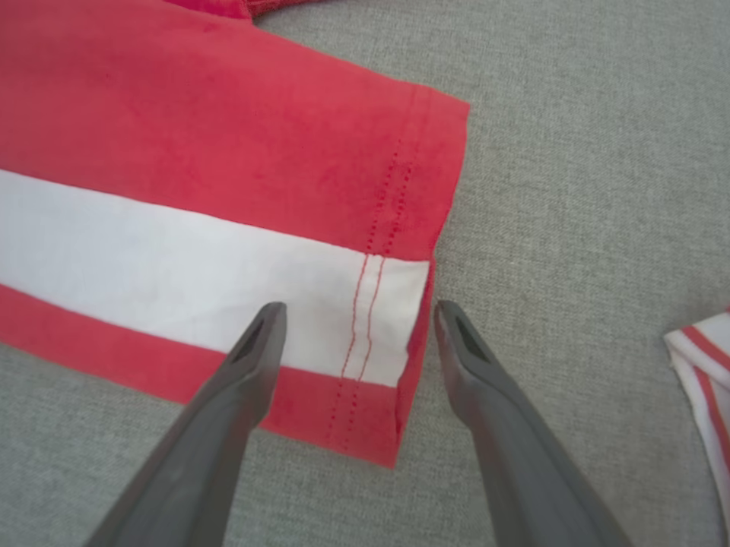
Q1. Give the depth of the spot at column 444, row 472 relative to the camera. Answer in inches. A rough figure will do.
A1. 4in

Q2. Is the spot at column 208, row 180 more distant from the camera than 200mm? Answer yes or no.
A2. No

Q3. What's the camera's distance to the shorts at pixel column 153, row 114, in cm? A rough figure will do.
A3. 12cm

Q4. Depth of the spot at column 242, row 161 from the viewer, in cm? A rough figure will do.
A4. 11cm

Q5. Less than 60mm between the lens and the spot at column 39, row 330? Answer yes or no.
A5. No

